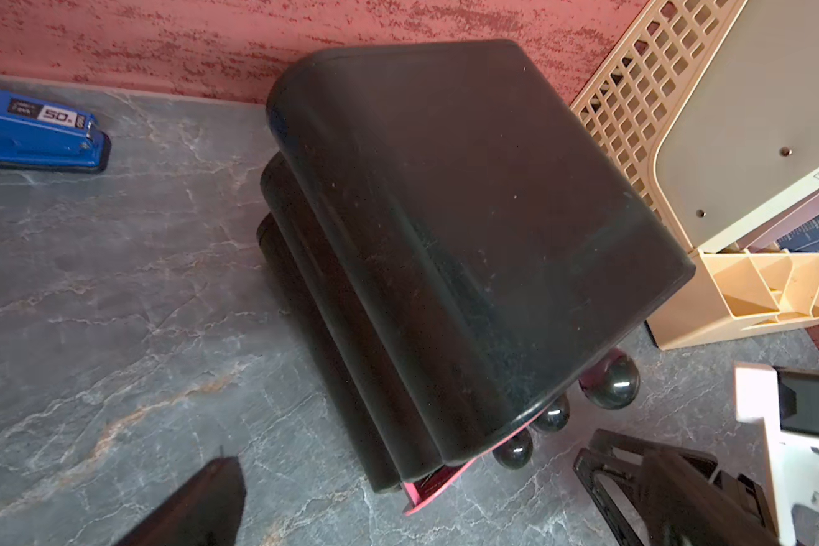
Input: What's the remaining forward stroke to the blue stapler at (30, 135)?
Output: 228mm.
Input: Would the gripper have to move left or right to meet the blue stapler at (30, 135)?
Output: Left.
